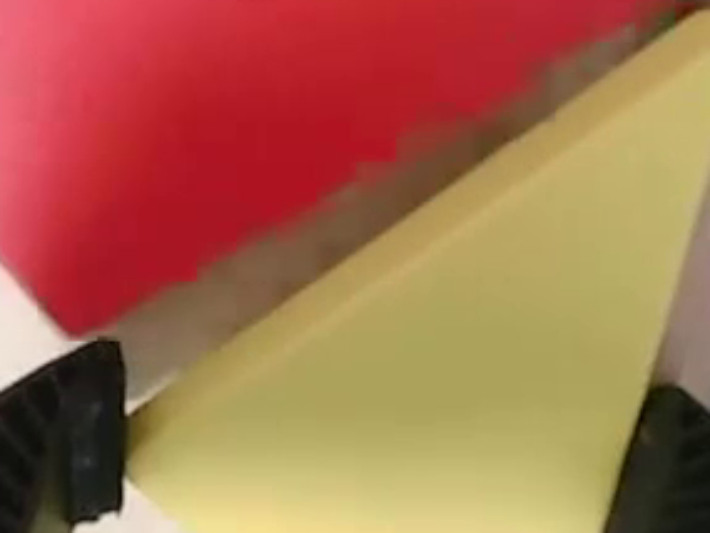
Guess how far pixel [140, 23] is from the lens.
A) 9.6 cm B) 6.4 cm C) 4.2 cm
A) 9.6 cm

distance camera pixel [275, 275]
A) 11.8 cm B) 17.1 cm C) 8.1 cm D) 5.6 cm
A) 11.8 cm

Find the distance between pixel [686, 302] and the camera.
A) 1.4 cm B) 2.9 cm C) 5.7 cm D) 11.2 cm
D) 11.2 cm

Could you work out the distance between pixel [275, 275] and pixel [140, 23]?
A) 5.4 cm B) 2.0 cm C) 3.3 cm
C) 3.3 cm

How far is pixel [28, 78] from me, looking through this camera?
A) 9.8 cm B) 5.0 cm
A) 9.8 cm

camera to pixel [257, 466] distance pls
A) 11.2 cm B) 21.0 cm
A) 11.2 cm

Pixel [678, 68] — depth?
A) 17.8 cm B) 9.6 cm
B) 9.6 cm

